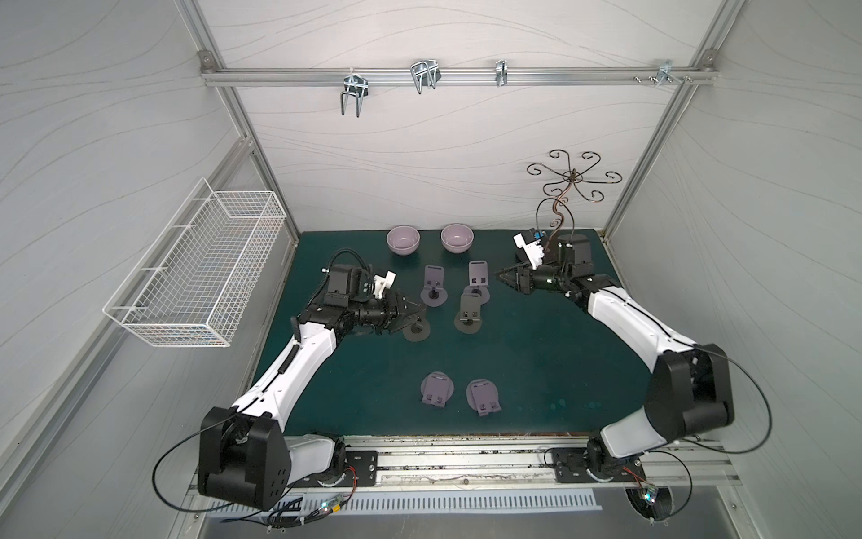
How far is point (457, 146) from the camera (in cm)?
101.1
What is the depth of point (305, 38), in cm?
78.3
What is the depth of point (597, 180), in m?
0.944
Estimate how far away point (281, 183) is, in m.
1.093
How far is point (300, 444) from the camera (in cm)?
55.7
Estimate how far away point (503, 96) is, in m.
0.893
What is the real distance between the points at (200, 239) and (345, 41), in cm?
57.1
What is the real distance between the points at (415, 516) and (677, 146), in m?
1.153
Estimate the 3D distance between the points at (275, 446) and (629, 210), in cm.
121.7
